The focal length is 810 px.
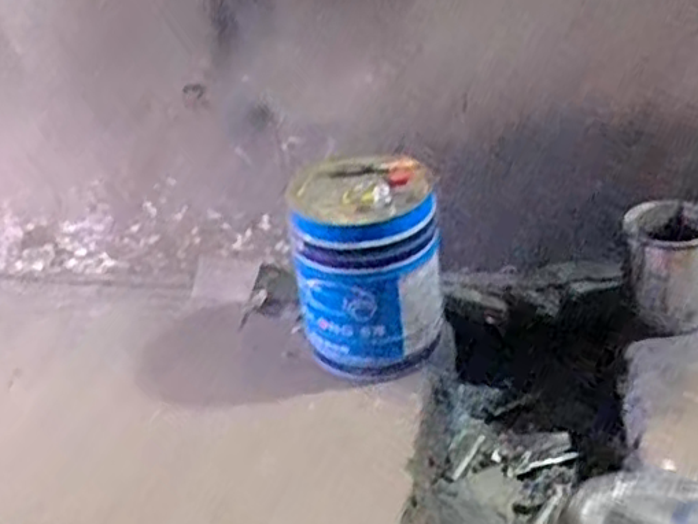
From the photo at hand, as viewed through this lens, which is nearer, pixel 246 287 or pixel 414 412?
pixel 414 412

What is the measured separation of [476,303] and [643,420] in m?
0.524

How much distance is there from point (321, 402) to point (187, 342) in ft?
1.206

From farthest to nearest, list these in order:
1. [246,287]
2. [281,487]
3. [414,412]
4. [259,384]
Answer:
[246,287] > [259,384] > [414,412] > [281,487]

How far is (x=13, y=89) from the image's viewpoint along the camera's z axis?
185.5 centimetres

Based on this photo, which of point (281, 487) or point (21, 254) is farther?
point (21, 254)

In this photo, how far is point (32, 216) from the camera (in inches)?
79.35

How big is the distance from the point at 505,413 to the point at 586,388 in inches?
8.92

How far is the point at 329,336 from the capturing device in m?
1.573

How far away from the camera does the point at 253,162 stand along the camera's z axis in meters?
1.851

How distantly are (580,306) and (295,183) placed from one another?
0.663 metres

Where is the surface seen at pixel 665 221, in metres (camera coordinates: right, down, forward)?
(0.658, -0.084, 1.663)

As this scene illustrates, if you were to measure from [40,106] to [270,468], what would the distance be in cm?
101.4

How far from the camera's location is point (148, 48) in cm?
168.8

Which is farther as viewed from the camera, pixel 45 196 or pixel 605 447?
pixel 45 196

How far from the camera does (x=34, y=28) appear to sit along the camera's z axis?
5.727ft

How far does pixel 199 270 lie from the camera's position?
76.53 inches

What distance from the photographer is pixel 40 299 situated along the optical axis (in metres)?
2.049

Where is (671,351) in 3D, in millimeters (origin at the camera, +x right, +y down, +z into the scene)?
(613, 171, 1523)

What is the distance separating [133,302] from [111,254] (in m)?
0.130

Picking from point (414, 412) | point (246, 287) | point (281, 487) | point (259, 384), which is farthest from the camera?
point (246, 287)

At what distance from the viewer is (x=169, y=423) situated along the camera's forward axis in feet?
5.319

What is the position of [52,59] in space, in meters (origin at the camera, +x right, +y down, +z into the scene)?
(-0.649, -0.443, 1.788)
